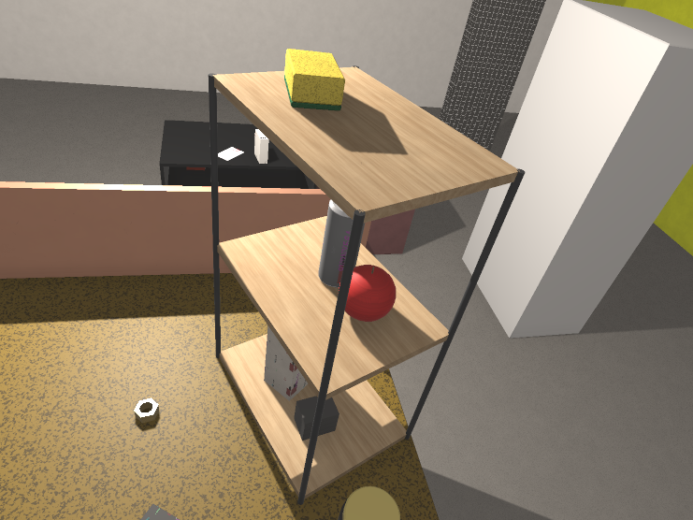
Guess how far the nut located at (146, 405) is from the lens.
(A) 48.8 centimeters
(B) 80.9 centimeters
B
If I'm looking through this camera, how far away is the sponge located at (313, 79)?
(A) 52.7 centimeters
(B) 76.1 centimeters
A
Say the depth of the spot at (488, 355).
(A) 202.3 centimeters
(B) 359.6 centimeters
A
